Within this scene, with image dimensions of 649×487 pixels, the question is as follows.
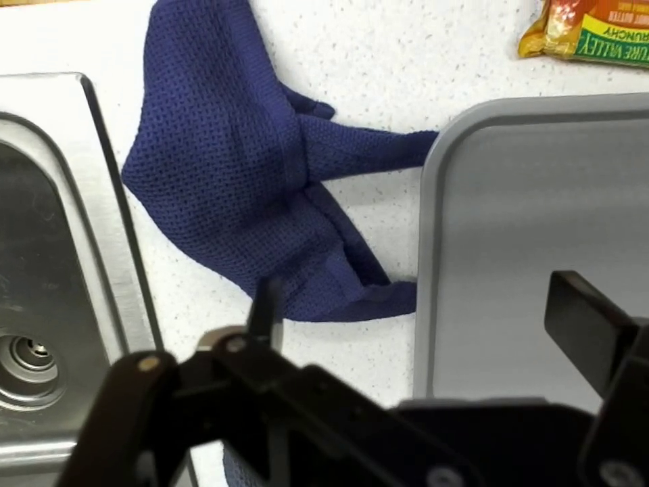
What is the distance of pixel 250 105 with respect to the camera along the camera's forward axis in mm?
313

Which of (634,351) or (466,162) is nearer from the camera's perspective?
(634,351)

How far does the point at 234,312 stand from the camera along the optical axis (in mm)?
410

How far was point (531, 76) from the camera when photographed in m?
0.344

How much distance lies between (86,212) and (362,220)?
20.9 centimetres

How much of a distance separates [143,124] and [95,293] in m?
0.174

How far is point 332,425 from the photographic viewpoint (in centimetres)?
8.2

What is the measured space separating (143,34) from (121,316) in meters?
0.220

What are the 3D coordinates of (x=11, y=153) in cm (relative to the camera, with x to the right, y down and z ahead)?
(-23.6, -6.7, 36.9)

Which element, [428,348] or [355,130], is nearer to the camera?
[355,130]

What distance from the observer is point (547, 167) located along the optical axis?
367mm

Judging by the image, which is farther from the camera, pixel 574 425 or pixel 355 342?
pixel 355 342

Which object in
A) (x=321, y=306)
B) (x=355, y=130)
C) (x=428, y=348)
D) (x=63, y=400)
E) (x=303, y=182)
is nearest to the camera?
(x=355, y=130)

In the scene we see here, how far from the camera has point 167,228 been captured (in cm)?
32.1

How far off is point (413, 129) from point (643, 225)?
0.200 metres

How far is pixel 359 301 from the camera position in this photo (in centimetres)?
36.0

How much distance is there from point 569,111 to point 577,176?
52 mm

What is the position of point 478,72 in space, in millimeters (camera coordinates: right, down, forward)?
(107, -119, 342)

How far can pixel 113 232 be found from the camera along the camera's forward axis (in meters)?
0.377

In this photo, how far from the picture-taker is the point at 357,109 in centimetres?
34.9

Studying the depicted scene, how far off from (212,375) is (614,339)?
3.85 inches

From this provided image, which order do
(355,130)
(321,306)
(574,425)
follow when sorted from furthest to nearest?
(321,306) → (355,130) → (574,425)

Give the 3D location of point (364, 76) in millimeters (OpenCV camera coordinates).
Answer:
(27, -116, 341)
